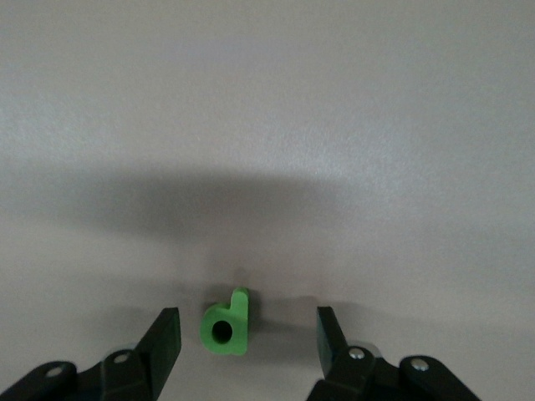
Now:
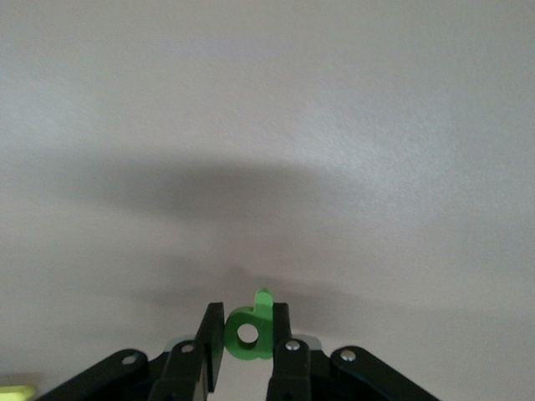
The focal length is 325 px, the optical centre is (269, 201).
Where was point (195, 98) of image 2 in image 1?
[118, 82]
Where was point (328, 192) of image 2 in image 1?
[269, 185]
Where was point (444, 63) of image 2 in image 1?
[392, 40]
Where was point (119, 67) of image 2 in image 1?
[31, 47]
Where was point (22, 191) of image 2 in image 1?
out of view
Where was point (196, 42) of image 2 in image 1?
[118, 19]
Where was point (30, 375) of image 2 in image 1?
out of view
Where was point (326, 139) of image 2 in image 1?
[265, 126]
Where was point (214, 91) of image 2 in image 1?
[139, 74]
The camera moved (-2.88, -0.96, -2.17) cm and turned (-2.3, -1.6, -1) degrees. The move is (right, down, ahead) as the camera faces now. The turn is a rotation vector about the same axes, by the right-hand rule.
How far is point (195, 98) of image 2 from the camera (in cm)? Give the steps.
Same point in image 1: (118, 82)
Lens distortion: small
Without the rotation = (118, 82) rotated by (2.3, 1.6, 1) degrees = (129, 66)
Disparity in x = 129 - 195 = -66 px
Pixels from centre = 129 - 269 = -140 px
Depth = (focal length × move right - pixels from centre × move ahead) / disparity = (325 × (-2.88) - (-140) × (-2.17)) / (-66) = (-936 - 303.8) / (-66) = -1239.8 / (-66) = 18.8 cm
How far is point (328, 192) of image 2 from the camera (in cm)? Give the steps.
Same point in image 1: (269, 185)
Lens distortion: small
Without the rotation = (269, 185) rotated by (2.3, 1.6, 1) degrees = (278, 172)
Disparity in x = 278 - 328 = -50 px
Pixels from centre = 278 - 269 = 9 px
Depth = (focal length × move right - pixels from centre × move ahead) / disparity = (325 × (-2.88) - 9 × (-2.17)) / (-50) = (-936 - (-19.53)) / (-50) = -916.47 / (-50) = 18.3 cm
